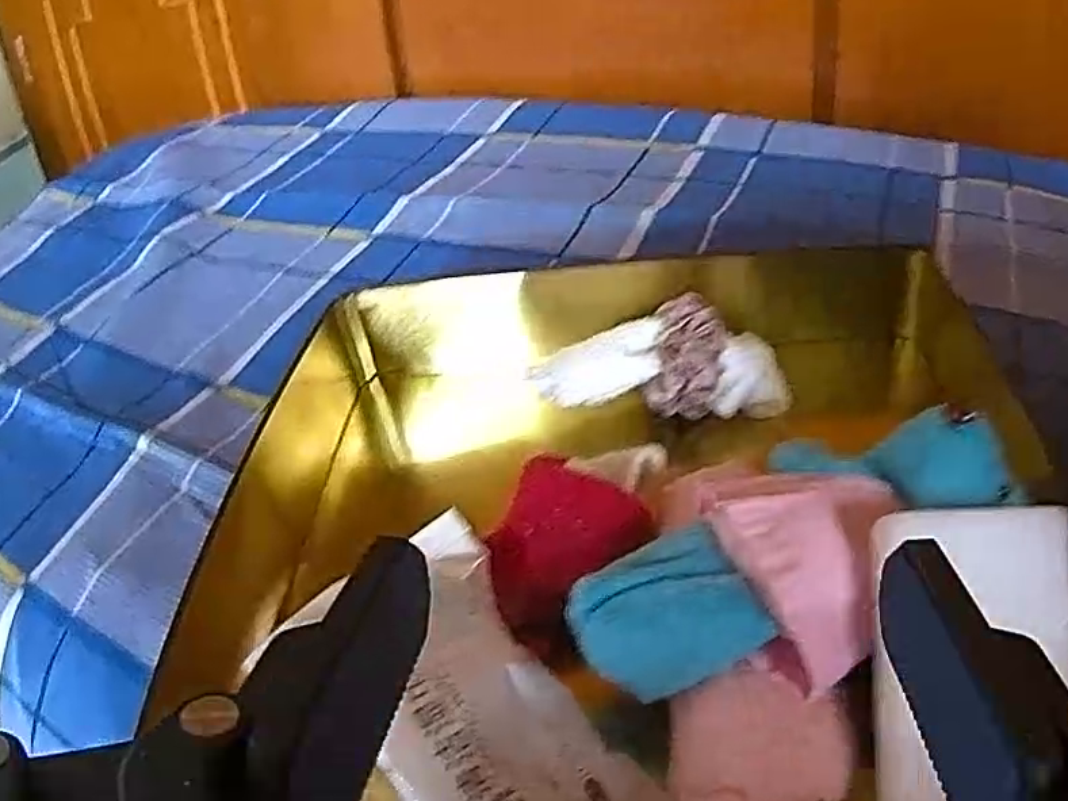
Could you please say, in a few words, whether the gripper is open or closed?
The gripper is open.
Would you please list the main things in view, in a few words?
Gold container, colourful cloths, printed packet, white object, plaid sheet, wooden panels, gripper
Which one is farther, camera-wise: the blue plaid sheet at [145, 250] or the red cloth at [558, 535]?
The blue plaid sheet
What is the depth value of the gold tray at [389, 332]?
37.8 cm
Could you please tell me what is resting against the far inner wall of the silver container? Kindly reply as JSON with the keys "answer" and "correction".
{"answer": "a white item with a bunched, dusty pink band around its middle", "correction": "the container is gold, not silver"}
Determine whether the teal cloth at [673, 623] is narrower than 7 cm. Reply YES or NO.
YES
